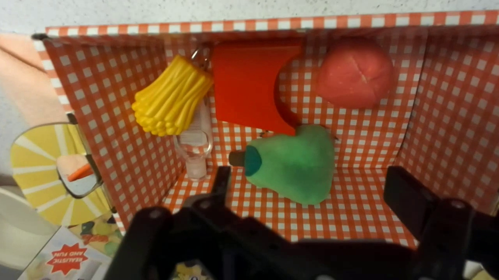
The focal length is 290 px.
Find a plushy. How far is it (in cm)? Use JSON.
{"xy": [290, 163], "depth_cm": 22.7}
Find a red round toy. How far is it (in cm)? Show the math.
Pixel: (356, 73)
Edges: (343, 107), (371, 40)
Apparent span = √((371 − 343)² + (107 − 40)²) = 73 px
Real span ≈ 4.8 cm
Depth = focal length × real span ÷ apparent span = 290 × 4.8 ÷ 73 = 19.1 cm
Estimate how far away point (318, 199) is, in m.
0.237
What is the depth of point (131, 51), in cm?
20.8
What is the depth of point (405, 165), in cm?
26.4
